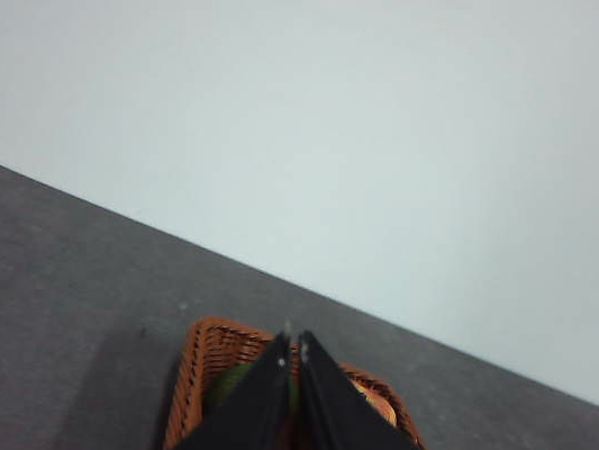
* **camera depth of the spot at 278,200:** 750 mm
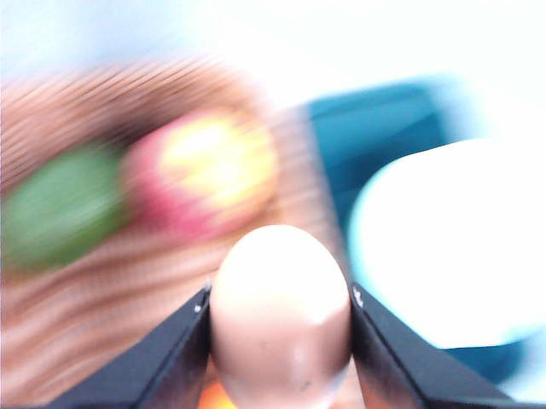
* **camera depth of the spot at 320,342:** 102 mm
